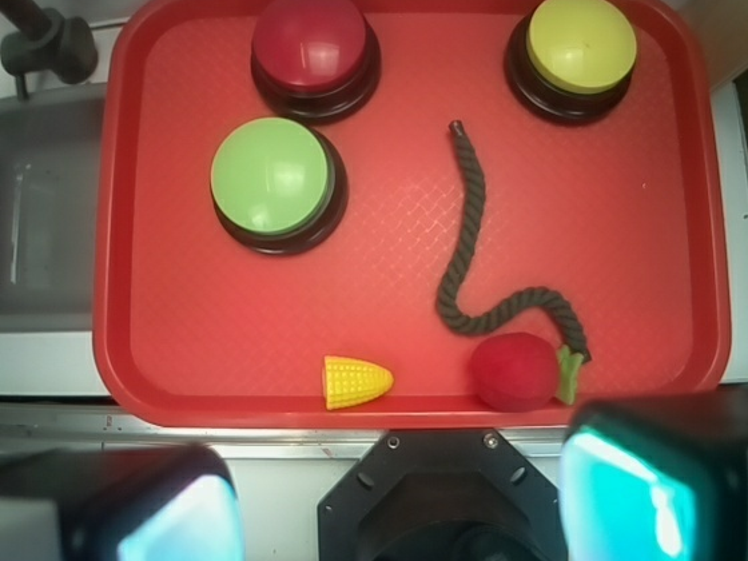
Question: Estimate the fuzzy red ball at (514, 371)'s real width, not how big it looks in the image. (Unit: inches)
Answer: 2.0 in

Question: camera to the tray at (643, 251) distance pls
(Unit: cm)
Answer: 29.1 cm

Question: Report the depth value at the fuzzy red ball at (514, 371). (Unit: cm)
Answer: 24.7 cm

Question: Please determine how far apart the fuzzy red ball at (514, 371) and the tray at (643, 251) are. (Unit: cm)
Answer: 13.1 cm

